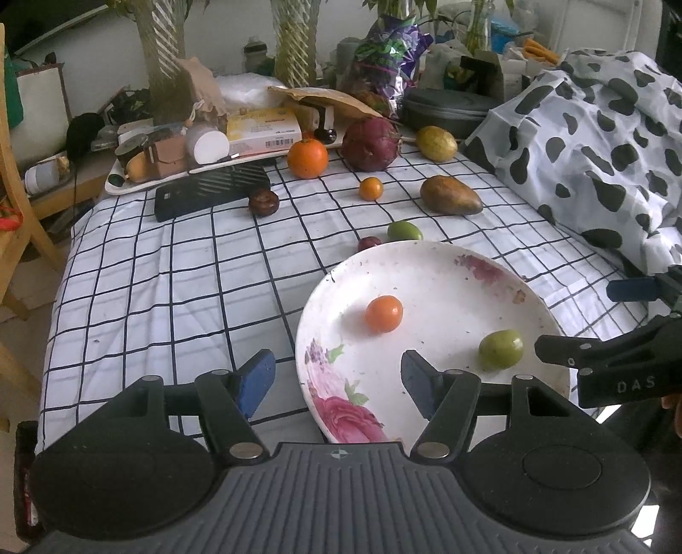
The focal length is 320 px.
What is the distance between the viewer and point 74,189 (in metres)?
0.557

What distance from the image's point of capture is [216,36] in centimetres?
70.2

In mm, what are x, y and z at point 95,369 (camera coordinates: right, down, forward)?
(-199, 71, 197)

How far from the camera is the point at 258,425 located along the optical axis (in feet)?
0.612

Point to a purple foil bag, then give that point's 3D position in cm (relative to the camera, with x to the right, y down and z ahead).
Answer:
(389, 51), at (8.6, -39.0, 42.3)

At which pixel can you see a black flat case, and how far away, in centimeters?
(212,191), 34.6 centimeters

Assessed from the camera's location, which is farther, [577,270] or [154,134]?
[154,134]

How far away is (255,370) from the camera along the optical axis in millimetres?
117

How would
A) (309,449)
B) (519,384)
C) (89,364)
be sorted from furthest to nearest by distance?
(89,364)
(519,384)
(309,449)

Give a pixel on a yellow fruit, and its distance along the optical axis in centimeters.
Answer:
(437, 144), 41.6 centimeters

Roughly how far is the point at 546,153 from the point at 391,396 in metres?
0.436

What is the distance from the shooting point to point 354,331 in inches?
9.12

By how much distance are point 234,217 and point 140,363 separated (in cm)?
18.7

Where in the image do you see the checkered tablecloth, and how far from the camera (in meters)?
[170,276], 0.269 meters

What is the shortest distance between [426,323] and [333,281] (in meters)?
0.080

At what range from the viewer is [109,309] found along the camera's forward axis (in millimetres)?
238

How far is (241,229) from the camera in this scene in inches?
12.55

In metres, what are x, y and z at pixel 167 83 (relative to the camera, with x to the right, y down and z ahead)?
(-0.293, -0.345, 0.406)

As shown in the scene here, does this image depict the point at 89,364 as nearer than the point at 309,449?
No

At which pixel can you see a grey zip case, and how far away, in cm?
(447, 109), 43.0 cm

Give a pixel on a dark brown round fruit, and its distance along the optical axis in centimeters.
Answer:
[263,202], 32.1 centimeters

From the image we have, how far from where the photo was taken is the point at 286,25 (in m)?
0.403

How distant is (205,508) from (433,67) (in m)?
0.787
